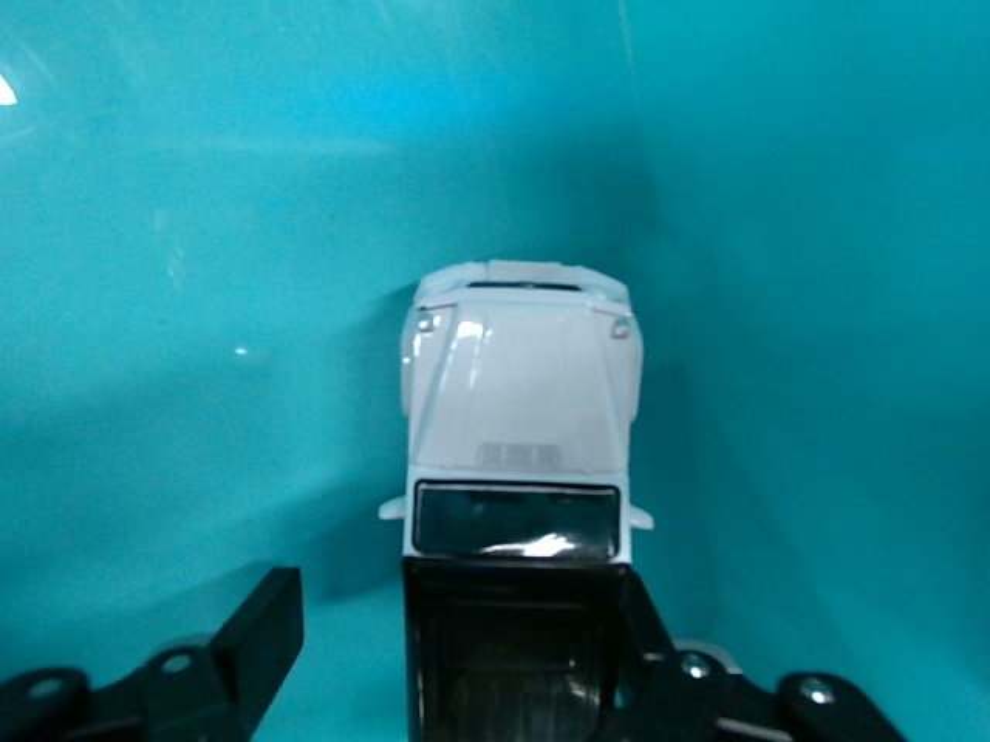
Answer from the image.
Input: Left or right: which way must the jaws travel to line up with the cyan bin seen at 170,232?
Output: left
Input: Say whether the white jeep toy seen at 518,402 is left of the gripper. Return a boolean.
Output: false
